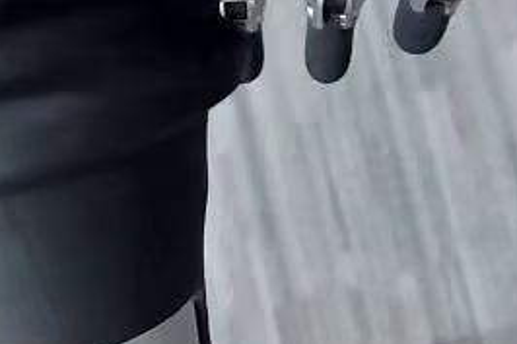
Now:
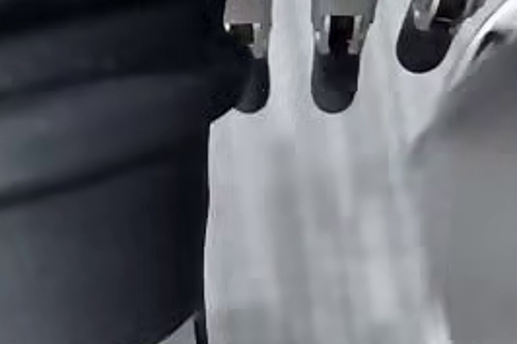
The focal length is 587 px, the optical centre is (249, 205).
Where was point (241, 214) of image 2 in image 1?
[506, 252]
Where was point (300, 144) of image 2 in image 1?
out of view
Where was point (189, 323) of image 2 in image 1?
on the gripper
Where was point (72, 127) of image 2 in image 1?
on the gripper
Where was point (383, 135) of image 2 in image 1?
out of view
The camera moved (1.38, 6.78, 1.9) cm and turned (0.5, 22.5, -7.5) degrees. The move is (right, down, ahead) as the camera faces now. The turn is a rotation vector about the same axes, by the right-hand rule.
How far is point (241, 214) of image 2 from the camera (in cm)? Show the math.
In image 1: (506, 252)
Lens distortion: small
Corrected for the turn = (506, 252) rotated by (-0.5, -22.5, 7.5) degrees = (254, 269)
Shift in y = 269 - 214 = 55 px
Pixels from centre = 269 - 205 = 64 px
Depth = (focal length × move down - pixels from centre × move ahead) / shift = (587 × 6.78 - 64 × 1.9) / 55 = (3979.86 - 121.6) / 55 = 3858.26 / 55 = 70.2 cm
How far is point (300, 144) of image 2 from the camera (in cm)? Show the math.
In image 1: out of view, so can't triangulate
Depth by eye ≈ 68.0 cm
